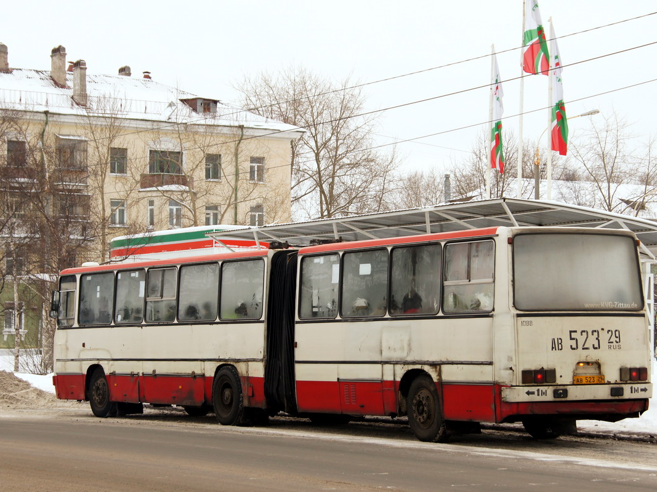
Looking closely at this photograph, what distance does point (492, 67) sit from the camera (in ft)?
115

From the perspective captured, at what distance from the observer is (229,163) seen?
58954mm

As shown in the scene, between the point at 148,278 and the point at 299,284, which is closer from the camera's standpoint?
the point at 299,284

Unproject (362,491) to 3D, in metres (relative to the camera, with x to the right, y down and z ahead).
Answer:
(0.31, 2.17, 8.99)

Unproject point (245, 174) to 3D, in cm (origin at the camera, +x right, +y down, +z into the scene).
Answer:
(-484, -418, 5922)

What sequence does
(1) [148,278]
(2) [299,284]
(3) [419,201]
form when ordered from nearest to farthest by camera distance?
1. (2) [299,284]
2. (1) [148,278]
3. (3) [419,201]

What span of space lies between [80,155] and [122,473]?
46.3 metres

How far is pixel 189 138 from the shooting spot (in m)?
56.2

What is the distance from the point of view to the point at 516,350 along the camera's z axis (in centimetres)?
1249

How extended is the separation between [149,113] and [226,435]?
156 ft

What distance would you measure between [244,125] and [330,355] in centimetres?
4582

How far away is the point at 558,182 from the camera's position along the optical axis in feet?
238

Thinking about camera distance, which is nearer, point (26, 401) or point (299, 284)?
point (299, 284)

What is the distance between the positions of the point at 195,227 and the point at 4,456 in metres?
13.4

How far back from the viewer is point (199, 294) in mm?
18485

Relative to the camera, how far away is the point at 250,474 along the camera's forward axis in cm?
1028

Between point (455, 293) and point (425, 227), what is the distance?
3760 millimetres

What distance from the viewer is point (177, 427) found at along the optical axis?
17.1 meters

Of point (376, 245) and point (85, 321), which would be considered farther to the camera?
point (85, 321)

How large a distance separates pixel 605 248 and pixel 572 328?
134 centimetres

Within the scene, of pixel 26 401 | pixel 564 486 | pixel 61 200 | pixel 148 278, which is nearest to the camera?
pixel 564 486

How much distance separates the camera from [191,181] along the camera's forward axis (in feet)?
170

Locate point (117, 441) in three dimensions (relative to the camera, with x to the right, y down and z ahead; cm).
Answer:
(-294, 272, 1419)
